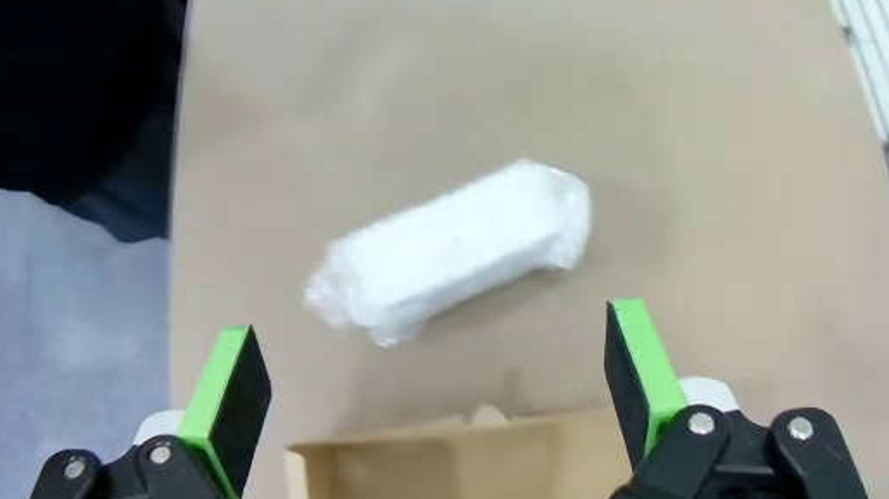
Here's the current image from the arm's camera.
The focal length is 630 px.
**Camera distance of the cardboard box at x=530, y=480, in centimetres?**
Roughly 38.9 centimetres.

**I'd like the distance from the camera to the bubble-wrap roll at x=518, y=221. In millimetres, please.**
Looks like 375 millimetres.

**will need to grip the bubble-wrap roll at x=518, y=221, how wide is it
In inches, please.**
I'd estimate 2.7 inches.

